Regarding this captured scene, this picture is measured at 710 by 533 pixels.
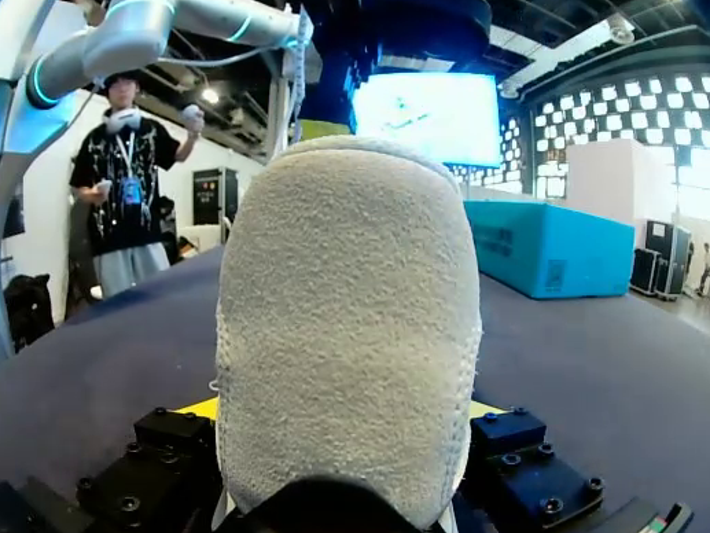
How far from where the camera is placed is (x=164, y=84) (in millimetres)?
3375

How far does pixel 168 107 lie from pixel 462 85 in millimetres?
4894

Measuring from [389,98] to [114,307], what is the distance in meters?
1.856

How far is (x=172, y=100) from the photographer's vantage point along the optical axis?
3822 millimetres

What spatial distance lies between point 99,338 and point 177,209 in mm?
4548

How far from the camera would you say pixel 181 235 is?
383.5 centimetres

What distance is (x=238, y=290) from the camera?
0.195 ft

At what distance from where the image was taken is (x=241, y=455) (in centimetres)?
5.1

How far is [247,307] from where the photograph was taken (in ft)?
0.192

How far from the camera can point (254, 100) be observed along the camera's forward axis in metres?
4.860

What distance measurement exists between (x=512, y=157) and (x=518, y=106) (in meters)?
1.269

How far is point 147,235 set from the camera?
108.4 centimetres

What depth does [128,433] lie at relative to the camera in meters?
0.103

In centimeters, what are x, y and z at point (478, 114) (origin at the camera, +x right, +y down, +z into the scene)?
(74.3, -92.1, 145.4)

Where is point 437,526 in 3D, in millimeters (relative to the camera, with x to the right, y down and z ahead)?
(23, 68, 51)

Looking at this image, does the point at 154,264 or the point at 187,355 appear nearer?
the point at 187,355

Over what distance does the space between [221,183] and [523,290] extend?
4.568m

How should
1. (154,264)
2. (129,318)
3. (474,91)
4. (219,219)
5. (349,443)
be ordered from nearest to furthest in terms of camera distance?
(349,443), (129,318), (154,264), (474,91), (219,219)

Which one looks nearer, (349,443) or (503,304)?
(349,443)

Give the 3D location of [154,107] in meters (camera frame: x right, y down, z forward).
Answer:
(-3.358, -2.829, 3.524)

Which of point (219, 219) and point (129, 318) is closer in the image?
point (129, 318)

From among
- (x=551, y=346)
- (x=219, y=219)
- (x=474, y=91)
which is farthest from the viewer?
(x=219, y=219)

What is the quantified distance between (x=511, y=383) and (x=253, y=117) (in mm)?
6522
